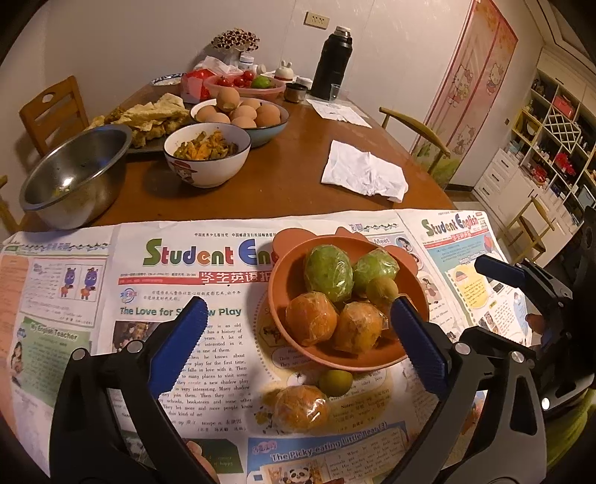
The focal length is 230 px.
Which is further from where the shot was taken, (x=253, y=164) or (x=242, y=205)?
(x=253, y=164)

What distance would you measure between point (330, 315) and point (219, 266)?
0.367 feet

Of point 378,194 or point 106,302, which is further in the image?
point 378,194

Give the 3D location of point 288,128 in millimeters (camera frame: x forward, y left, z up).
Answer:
(460, 21, 238)

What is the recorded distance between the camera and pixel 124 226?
0.202 metres

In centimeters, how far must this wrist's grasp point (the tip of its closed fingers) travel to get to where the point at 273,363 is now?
7.5

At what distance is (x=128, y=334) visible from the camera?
0.142 meters

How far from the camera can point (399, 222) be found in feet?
1.040

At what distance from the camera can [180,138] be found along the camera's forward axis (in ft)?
0.881

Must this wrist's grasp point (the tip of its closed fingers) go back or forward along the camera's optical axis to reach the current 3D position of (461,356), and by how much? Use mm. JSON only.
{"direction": "back", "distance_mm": 72}

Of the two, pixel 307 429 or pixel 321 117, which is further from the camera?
pixel 321 117

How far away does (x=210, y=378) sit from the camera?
0.141 m

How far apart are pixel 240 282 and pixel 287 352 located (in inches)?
2.97

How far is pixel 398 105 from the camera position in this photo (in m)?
1.214

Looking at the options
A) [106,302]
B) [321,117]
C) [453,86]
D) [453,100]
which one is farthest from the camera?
[453,100]

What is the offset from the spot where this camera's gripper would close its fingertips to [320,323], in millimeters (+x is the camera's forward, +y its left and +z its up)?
(25, -17, -26)

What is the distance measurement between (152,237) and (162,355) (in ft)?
0.573

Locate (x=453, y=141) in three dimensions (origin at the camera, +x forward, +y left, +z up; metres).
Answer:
(1.598, -1.414, 0.877)

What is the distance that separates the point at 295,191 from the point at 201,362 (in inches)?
9.54

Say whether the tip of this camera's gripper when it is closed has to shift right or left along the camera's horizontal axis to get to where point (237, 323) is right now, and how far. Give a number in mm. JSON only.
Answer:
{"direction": "left", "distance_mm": 50}

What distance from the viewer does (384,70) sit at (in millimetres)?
994

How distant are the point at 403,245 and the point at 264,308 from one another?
204 mm

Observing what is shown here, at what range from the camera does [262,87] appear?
0.462 meters

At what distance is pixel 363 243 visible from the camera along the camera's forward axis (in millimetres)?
238

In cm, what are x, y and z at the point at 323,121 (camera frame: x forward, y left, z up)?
(54.1, -6.6, 30.2)

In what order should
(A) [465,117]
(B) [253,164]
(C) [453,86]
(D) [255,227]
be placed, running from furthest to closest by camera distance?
(A) [465,117] > (C) [453,86] > (B) [253,164] > (D) [255,227]

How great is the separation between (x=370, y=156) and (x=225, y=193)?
311mm
